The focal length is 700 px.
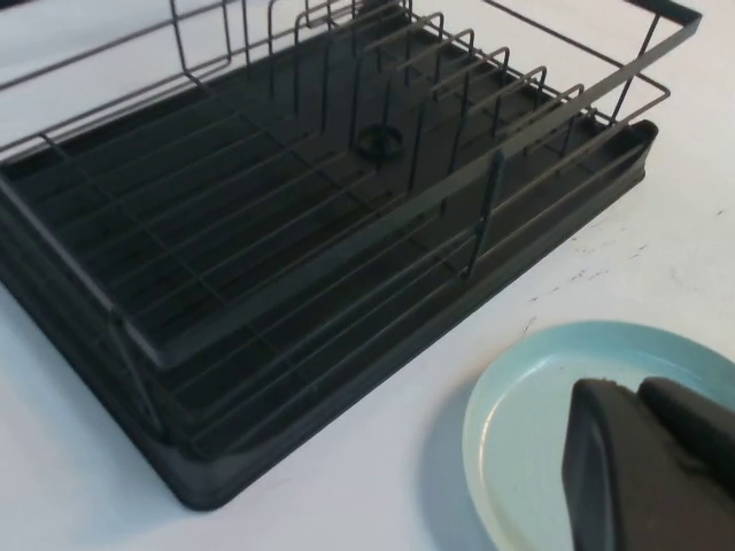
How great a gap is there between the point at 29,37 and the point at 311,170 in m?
0.333

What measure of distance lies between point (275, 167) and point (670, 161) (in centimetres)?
29.6

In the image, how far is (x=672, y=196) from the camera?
1.644 ft

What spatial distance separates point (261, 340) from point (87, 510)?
128 mm

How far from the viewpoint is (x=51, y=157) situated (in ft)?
1.805

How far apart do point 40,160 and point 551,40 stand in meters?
0.457

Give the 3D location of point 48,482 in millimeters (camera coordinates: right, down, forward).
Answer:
(-175, 110, 384)

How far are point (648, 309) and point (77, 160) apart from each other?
0.429 m

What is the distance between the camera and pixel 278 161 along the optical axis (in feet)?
1.744

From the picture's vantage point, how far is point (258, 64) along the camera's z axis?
0.627 meters

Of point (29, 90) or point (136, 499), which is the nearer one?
point (136, 499)

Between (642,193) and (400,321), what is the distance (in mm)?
215

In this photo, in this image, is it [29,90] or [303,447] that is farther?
[29,90]

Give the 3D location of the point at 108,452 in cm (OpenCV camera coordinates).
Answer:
(-14.7, 9.6, 39.7)

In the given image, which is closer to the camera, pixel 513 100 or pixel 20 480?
pixel 20 480

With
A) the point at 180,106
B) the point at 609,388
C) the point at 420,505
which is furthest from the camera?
the point at 180,106

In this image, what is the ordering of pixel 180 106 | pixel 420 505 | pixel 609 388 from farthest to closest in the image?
pixel 180 106 > pixel 420 505 > pixel 609 388

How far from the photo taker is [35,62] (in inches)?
25.51

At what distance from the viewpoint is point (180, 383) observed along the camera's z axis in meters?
0.398

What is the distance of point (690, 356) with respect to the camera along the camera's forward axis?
1.326 feet

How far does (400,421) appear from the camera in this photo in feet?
1.314

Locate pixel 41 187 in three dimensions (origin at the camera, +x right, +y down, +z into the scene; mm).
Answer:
(-243, -70, 521)

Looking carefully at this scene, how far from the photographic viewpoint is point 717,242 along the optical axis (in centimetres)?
46.7
